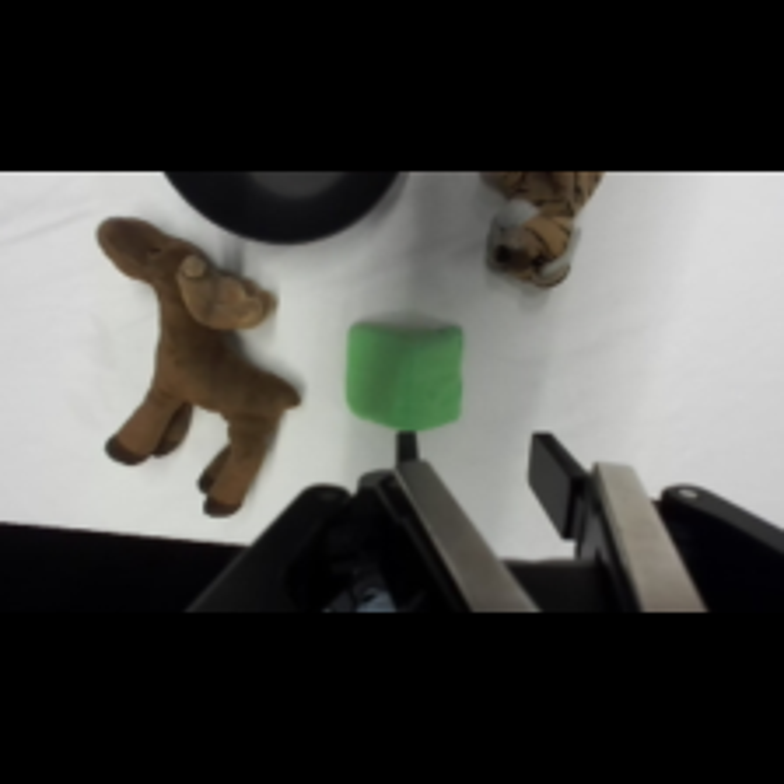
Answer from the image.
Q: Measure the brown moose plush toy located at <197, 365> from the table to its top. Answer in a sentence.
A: It's 0.064 m tall.
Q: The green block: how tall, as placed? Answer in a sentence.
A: It's 0.043 m tall.
